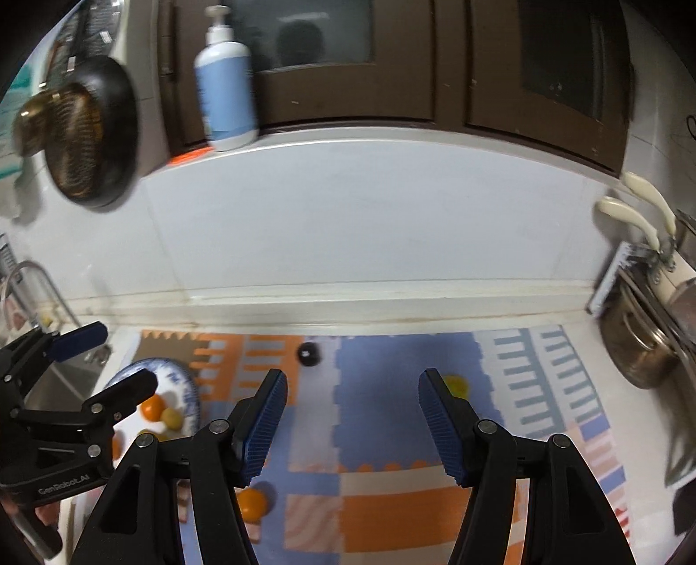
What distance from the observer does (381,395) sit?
28.9cm

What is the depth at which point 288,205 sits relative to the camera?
291 mm

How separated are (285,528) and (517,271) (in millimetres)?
433

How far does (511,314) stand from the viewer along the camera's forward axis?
37.2cm

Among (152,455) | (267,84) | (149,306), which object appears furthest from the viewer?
(149,306)

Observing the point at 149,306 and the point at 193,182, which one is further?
the point at 149,306

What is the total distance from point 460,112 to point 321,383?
0.379m

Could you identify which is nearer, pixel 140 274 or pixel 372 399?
pixel 372 399

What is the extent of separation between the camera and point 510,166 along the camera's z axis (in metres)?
0.251

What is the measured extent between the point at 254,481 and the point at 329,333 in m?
0.215

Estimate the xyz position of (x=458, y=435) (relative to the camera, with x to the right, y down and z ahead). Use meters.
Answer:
(0.034, 0.046, 0.068)

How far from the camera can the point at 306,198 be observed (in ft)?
0.937

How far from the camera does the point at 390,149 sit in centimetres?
25.1

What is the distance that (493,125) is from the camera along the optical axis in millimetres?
277

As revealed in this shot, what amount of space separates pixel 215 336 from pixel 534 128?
55.0cm

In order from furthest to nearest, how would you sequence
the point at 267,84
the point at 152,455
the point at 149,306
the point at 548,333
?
the point at 149,306, the point at 548,333, the point at 267,84, the point at 152,455

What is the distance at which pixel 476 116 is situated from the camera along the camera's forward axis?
272 millimetres

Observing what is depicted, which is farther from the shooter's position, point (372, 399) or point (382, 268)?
point (382, 268)

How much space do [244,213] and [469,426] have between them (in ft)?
0.989

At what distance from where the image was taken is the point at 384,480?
8.28 inches

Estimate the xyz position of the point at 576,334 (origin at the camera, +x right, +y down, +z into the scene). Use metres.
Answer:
(0.377, 0.078, 0.324)

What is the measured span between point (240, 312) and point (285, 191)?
0.190 meters

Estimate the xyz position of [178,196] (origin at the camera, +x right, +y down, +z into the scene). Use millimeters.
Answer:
(-206, -108, 273)
